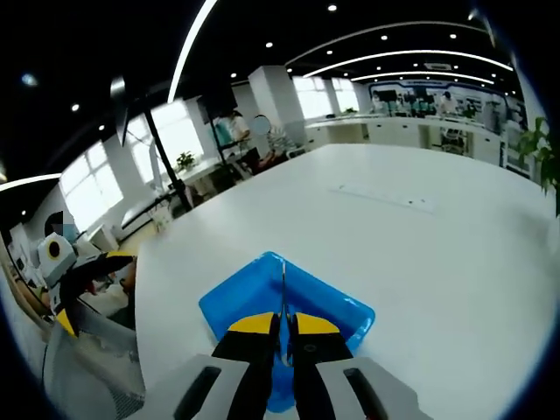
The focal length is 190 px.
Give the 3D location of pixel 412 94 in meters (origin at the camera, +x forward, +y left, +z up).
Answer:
(2.922, -3.369, 3.375)

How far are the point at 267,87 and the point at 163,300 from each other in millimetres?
4044

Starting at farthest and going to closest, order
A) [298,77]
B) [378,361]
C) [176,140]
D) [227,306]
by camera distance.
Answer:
[298,77] → [176,140] → [227,306] → [378,361]

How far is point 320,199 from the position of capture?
45.8 centimetres

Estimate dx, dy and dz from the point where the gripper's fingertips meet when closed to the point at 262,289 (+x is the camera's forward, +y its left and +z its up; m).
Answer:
(0.127, 0.031, -0.030)

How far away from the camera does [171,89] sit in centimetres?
223.3

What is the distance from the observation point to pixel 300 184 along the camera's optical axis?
0.583 meters

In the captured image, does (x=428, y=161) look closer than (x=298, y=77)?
Yes

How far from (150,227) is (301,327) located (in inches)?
160.48

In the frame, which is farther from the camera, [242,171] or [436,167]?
[242,171]

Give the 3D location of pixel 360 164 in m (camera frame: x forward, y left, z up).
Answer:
(0.605, -0.289, 0.219)

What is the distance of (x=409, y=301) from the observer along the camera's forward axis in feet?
0.566

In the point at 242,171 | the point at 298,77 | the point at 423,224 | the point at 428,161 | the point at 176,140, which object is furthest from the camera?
the point at 298,77

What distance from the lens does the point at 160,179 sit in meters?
0.621

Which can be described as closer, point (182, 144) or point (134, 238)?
point (134, 238)

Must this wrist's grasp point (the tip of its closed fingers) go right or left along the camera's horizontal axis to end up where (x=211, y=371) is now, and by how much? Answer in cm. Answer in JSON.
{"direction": "left", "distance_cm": 2.9}

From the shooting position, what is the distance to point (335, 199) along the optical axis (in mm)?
435

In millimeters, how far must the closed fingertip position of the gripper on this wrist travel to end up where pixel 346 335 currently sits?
96

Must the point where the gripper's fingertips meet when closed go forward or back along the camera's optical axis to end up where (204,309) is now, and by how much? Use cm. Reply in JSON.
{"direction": "forward", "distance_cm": 6.4}

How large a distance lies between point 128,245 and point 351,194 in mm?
3960

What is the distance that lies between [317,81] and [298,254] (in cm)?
596.0

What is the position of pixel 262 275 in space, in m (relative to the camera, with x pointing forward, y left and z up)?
(0.249, 0.026, -0.070)

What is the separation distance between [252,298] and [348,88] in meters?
7.032

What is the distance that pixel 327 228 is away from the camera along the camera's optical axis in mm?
346

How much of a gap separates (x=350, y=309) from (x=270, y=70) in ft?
14.109

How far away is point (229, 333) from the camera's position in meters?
0.072

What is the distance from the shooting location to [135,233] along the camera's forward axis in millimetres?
3201
